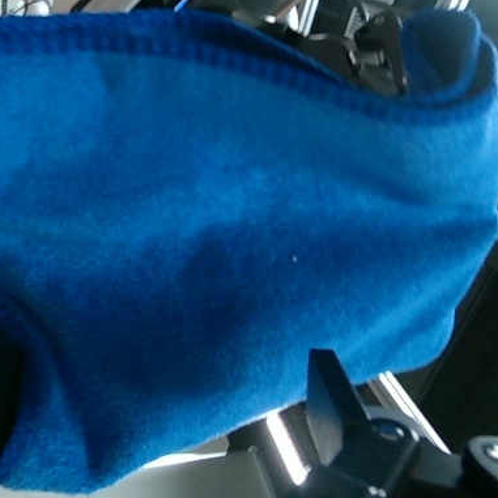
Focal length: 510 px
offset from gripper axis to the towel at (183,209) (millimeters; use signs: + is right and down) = [6, -57]
